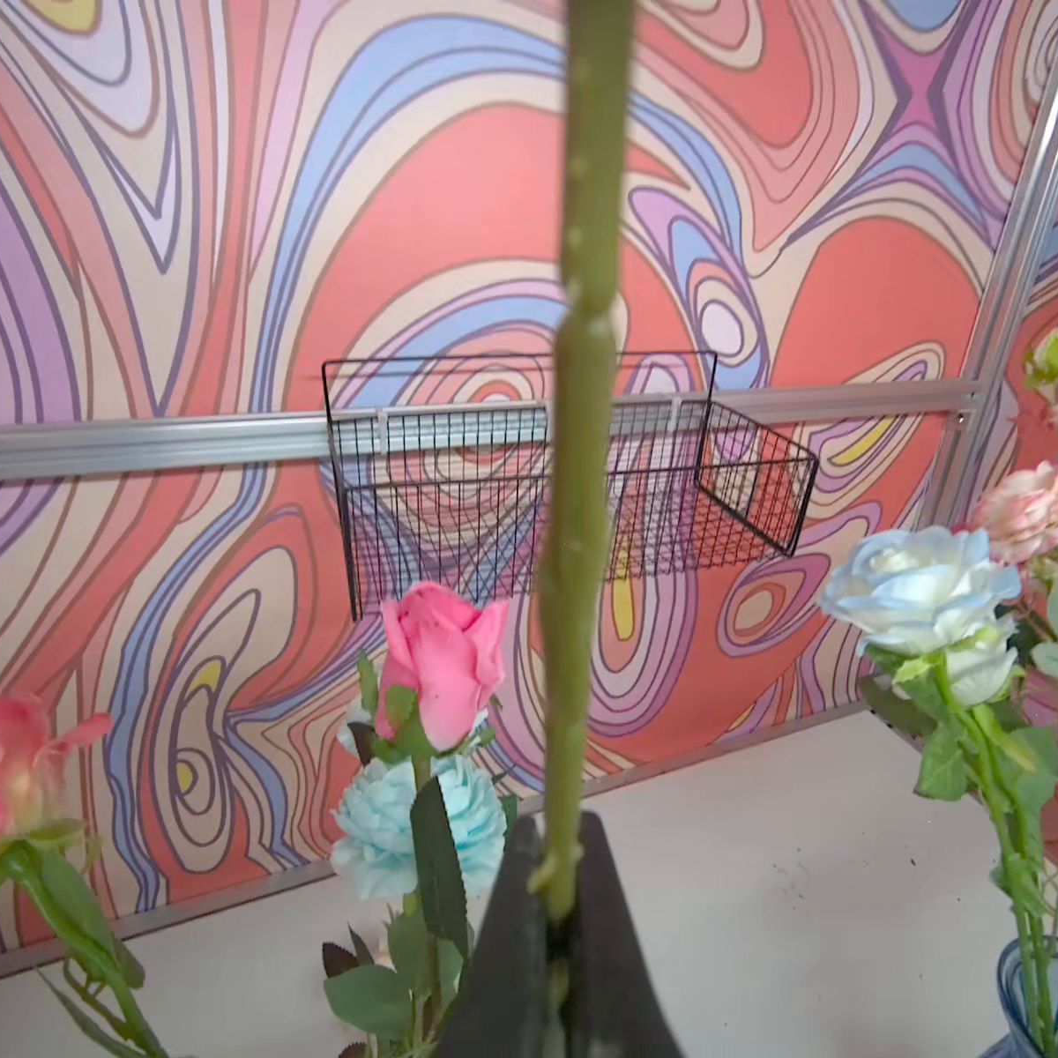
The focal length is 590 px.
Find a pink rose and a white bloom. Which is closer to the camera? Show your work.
Pink rose: at (446, 641), depth ≈ 21.5 cm
White bloom: at (917, 589), depth ≈ 28.5 cm
Compare the depths: 21.5 < 28.5
Closer: pink rose
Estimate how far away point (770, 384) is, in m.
0.667
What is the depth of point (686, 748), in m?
0.820
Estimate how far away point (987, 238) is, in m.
0.690
